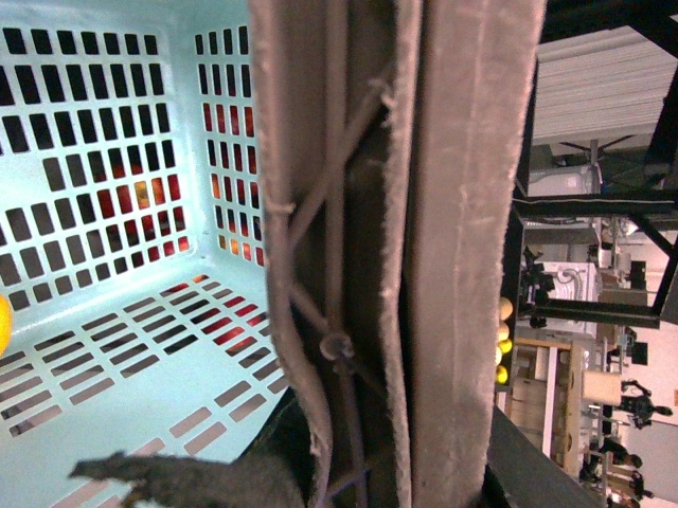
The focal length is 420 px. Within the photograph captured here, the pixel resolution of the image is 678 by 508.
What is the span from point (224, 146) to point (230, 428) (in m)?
0.20

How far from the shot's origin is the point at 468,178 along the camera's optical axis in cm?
7.4

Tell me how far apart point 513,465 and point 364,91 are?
0.231 feet

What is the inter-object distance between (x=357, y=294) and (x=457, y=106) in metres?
0.04

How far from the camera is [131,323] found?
31.3cm

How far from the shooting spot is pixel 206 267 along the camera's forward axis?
368mm

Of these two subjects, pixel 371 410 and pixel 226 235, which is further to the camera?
pixel 226 235

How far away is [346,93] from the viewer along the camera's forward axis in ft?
0.24

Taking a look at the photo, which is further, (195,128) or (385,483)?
(195,128)

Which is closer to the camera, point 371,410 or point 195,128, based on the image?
point 371,410

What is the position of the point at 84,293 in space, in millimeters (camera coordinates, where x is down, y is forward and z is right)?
(26, 318, -192)

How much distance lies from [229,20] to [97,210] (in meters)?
0.16

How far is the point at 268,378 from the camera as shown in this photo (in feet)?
0.89

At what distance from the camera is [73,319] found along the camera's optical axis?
1.020 ft

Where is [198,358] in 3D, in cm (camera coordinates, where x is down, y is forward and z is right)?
(6.7, 28.6, -9.5)

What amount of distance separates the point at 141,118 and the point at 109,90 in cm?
2.7

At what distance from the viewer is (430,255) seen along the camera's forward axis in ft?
0.25

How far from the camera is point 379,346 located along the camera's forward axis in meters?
0.08

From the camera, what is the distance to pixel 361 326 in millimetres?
79

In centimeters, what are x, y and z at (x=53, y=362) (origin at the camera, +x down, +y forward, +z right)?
(6.9, 27.9, -19.0)
